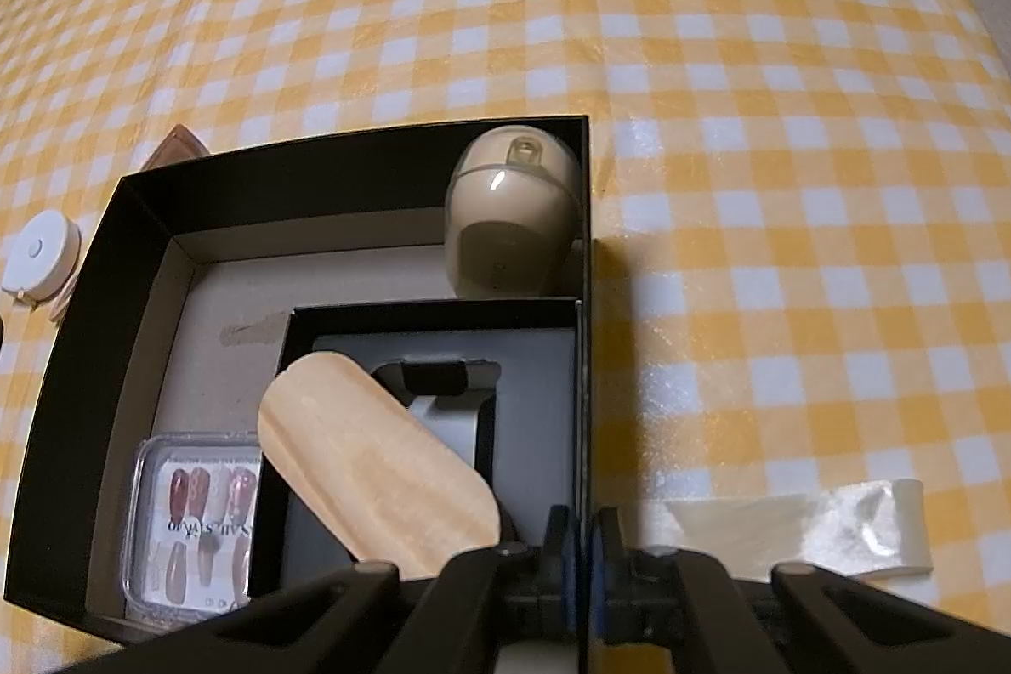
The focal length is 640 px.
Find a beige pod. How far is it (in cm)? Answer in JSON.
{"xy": [512, 227], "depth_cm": 20.8}
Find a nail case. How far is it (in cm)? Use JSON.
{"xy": [194, 533], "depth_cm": 21.7}
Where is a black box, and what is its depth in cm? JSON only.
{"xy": [99, 251], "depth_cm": 19.4}
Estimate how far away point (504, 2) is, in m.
0.334
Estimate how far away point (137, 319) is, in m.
0.214
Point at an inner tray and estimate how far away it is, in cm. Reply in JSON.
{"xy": [437, 321], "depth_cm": 21.5}
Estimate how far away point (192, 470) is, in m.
0.227
